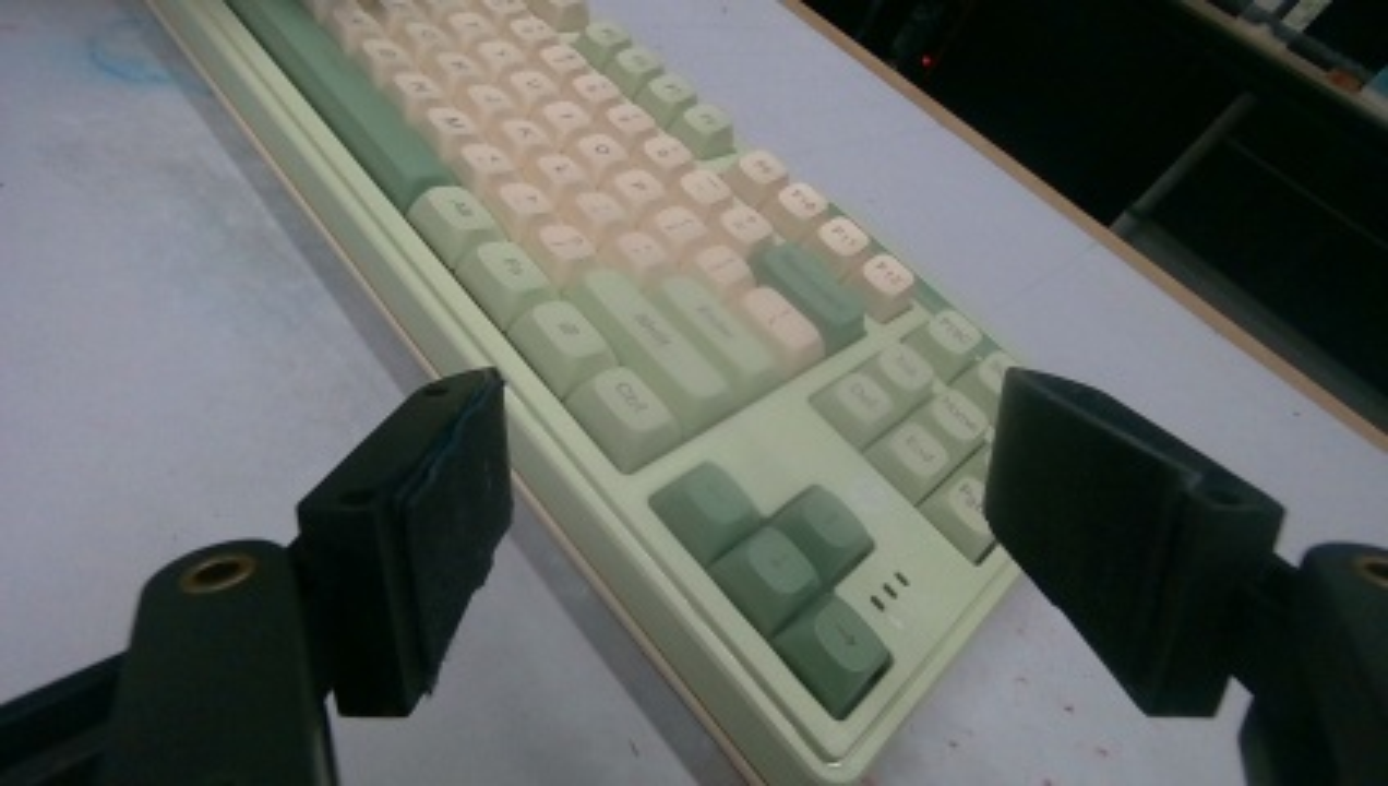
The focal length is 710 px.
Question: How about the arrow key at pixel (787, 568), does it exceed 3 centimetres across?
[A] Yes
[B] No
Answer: [B]

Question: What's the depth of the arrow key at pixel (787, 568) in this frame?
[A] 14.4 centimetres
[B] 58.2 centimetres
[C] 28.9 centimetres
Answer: [A]

